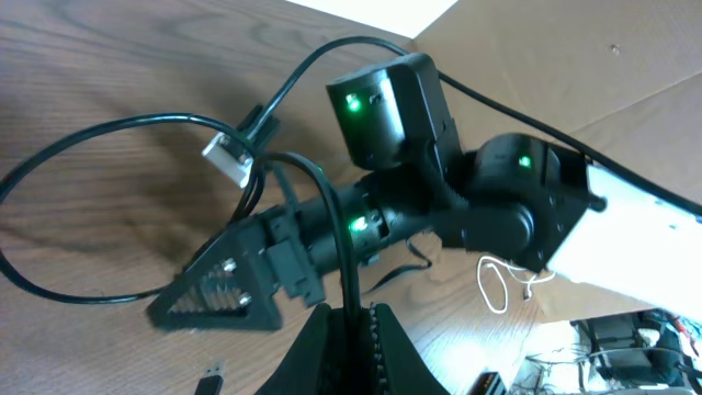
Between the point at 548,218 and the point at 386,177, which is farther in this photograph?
the point at 386,177

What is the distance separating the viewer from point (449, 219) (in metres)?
0.221

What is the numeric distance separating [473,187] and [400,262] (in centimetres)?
36.9

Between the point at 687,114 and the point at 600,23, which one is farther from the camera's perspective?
the point at 600,23

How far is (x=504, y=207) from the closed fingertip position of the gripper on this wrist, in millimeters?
142

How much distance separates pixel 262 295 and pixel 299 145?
33.7 cm

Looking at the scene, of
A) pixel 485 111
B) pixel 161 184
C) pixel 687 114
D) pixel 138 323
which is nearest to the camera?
pixel 138 323

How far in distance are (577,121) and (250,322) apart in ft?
2.673

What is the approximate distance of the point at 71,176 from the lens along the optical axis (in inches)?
11.97

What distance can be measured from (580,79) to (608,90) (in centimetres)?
5.6

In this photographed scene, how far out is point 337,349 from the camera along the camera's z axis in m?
0.079

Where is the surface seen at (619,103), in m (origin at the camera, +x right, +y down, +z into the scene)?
(0.536, -0.190, 0.711)

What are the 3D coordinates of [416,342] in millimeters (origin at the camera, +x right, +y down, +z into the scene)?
(93, 215, 526)

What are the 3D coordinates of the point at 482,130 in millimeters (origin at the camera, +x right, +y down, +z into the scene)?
(325, -171, 899)

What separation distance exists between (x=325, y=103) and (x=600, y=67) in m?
0.575

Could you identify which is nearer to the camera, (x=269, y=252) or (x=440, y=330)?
(x=269, y=252)

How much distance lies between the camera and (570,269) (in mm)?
211

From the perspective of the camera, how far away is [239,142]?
238 mm

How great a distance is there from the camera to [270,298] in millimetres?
206

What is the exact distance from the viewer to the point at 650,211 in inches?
7.79

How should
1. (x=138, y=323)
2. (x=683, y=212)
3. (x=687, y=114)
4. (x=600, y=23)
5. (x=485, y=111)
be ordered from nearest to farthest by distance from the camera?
(x=683, y=212), (x=138, y=323), (x=687, y=114), (x=600, y=23), (x=485, y=111)

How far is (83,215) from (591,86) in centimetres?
88.0

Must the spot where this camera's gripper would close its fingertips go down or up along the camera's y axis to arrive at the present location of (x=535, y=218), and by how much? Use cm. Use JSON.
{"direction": "up", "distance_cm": 2.2}

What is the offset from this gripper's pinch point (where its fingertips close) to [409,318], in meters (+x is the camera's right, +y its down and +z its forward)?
(0.086, 0.148, 0.441)

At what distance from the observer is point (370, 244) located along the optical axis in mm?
247

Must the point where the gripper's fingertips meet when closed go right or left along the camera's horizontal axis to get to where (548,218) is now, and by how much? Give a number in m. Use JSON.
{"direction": "right", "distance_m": 0.113}

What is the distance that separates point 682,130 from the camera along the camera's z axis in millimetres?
661
